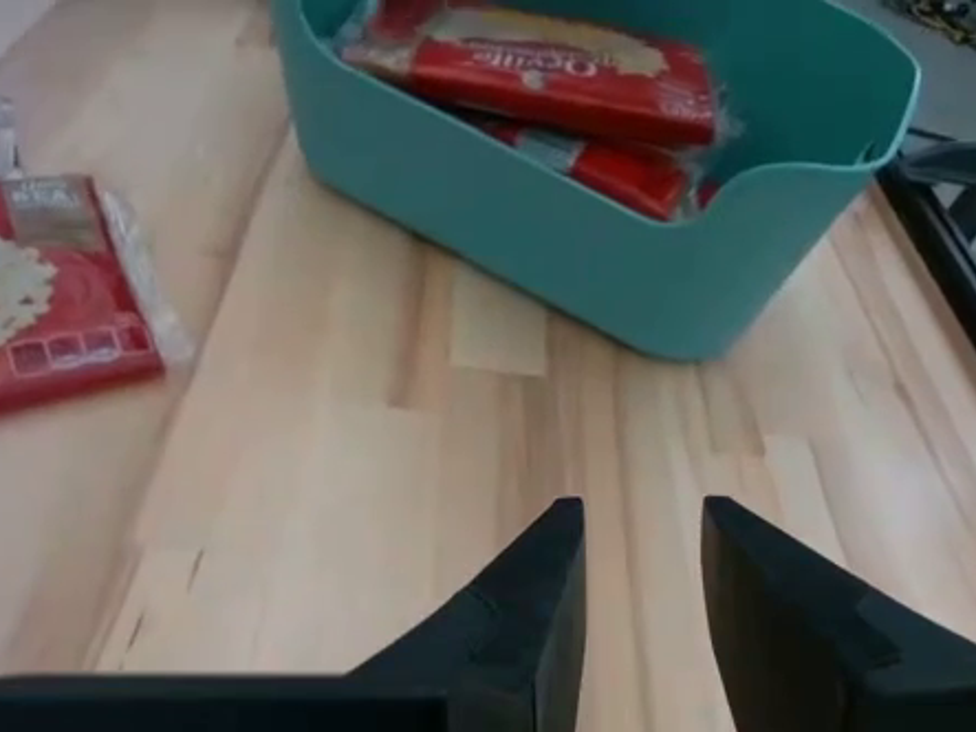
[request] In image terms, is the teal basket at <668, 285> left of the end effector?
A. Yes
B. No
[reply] B. No
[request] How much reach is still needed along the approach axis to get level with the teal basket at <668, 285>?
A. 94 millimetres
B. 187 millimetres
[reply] B. 187 millimetres
